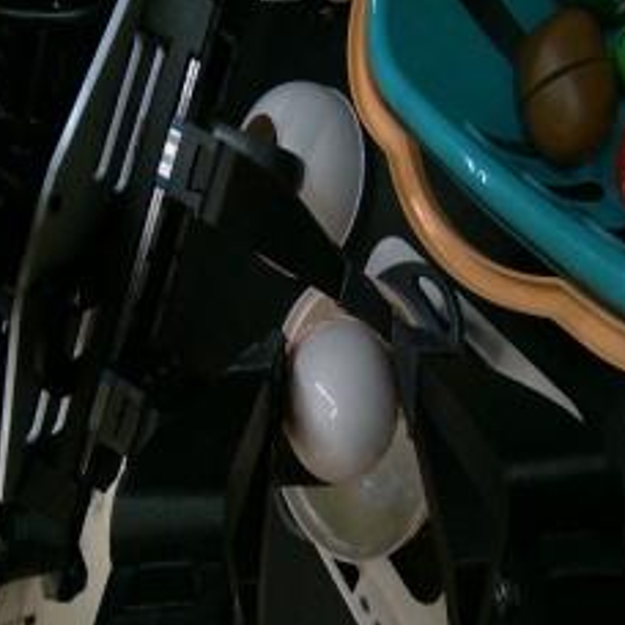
Camera distance of the egg at (338, 396)? Answer in a sentence. The camera's distance to the egg at (338, 396) comes out to 5.0 in.
What distance is the spot at pixel (497, 248) from the camera at? Answer in a sentence. From the viewpoint of this photo, the spot at pixel (497, 248) is 10.1 in away.
depth from camera for the spot at pixel (316, 442)
Answer in a sentence. Relative to the camera, the spot at pixel (316, 442) sits at a depth of 5.0 in.
The spot at pixel (365, 503) vs the spot at pixel (242, 577), which is nearer the lens? Answer in a sentence. Of the spot at pixel (365, 503) and the spot at pixel (242, 577), the shallower in depth is the spot at pixel (242, 577).
what depth is the spot at pixel (31, 253) at
Answer in a sentence. The range from the camera to the spot at pixel (31, 253) is 5.2 in.
Under 3 in from the camera, the spot at pixel (456, 623)? Reply YES or NO. NO.
If you stretched a string from the spot at pixel (242, 577) straight to the egg at (338, 396), how long would it be? Answer in a sentence. The real-world distance between the spot at pixel (242, 577) and the egg at (338, 396) is approximately 1.7 in.
Along the viewing direction, how far away is the spot at pixel (223, 420)? Answer in a sentence. The distance between the lens and the spot at pixel (223, 420) is 3.6 in.
